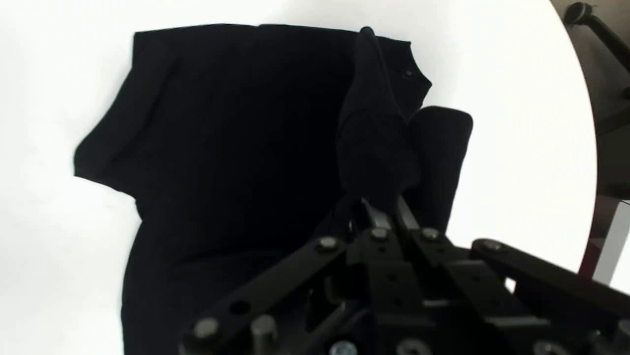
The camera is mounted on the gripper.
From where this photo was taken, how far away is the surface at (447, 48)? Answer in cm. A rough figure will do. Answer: 40 cm.
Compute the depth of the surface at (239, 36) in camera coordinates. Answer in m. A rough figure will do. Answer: 0.37 m.
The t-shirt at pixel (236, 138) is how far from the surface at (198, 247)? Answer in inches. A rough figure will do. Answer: 5 in.
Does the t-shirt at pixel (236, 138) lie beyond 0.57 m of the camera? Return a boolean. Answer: False
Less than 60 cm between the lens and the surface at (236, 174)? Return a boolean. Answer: True
